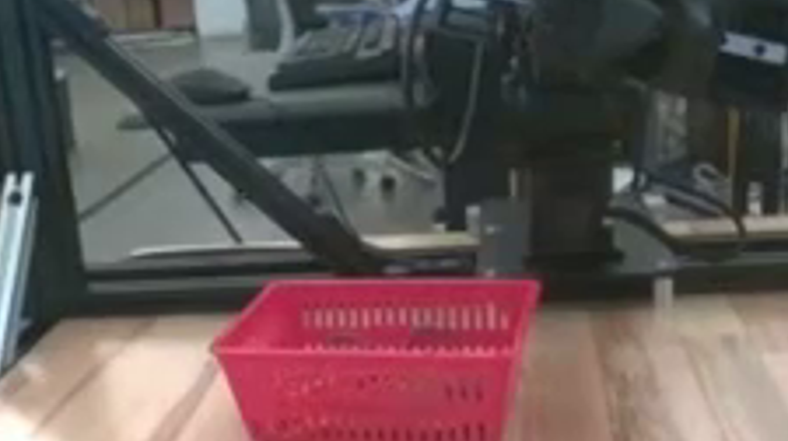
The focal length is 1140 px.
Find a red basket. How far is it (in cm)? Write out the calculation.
Position in the image: (365, 362)
Edge pixels: (222, 367), (516, 367)
Size in the image = 516 - 222 = 294 px
Actual size ≈ 14.2 cm
Depth = focal length × actual size / size in the image = 1140 × 14.2 / 294 = 55.1 cm
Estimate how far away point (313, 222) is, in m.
0.767
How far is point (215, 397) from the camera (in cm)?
65.1
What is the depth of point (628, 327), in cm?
68.8
